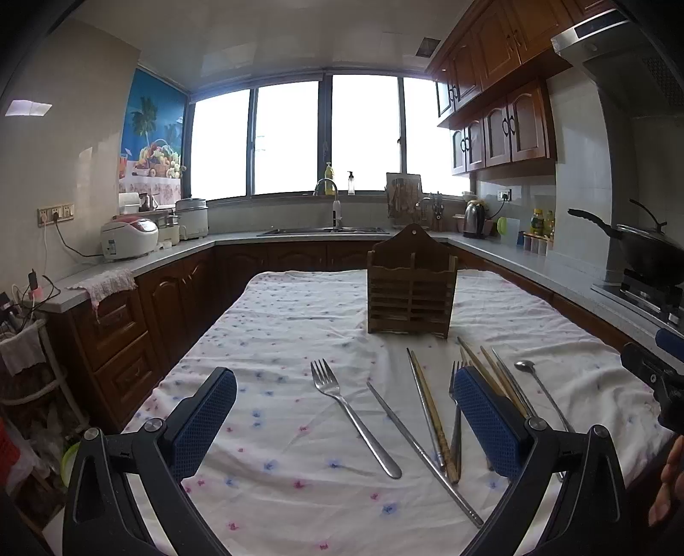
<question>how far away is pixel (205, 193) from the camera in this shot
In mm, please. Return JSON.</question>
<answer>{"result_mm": 2047}</answer>
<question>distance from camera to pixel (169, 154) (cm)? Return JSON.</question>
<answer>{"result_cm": 164.9}</answer>
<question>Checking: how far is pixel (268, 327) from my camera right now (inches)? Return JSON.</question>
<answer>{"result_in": 18.2}</answer>
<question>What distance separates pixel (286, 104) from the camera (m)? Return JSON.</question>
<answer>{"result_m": 1.831}</answer>
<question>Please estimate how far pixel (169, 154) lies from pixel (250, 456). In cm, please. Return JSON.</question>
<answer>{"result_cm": 244.6}</answer>
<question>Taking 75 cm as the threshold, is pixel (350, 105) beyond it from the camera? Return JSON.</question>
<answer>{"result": true}</answer>
